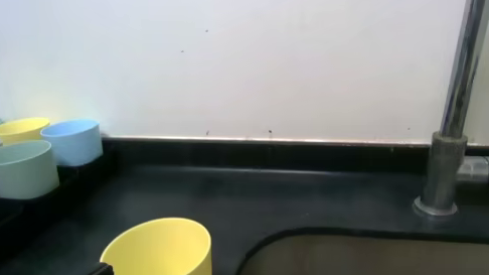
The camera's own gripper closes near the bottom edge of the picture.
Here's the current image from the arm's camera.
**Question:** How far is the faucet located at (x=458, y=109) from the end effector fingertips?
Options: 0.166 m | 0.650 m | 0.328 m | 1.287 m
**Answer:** 0.328 m

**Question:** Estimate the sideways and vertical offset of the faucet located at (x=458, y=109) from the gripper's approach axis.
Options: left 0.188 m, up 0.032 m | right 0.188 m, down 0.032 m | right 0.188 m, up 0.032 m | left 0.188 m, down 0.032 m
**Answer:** right 0.188 m, down 0.032 m

